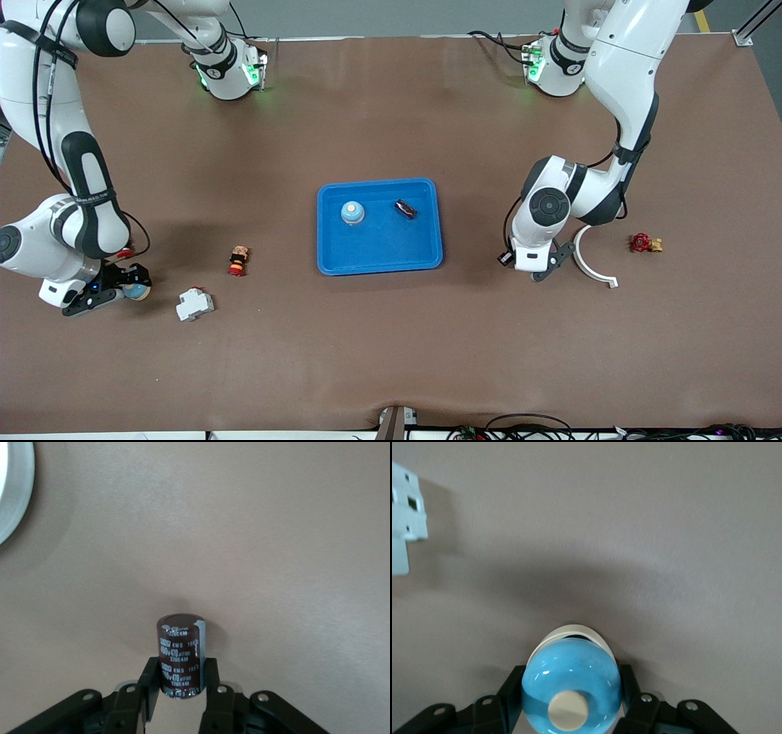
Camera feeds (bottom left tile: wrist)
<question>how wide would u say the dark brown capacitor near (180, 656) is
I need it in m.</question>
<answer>0.03m.</answer>
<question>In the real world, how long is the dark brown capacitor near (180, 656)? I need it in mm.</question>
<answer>51mm.</answer>
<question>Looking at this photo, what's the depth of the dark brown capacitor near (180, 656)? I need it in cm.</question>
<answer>14cm.</answer>
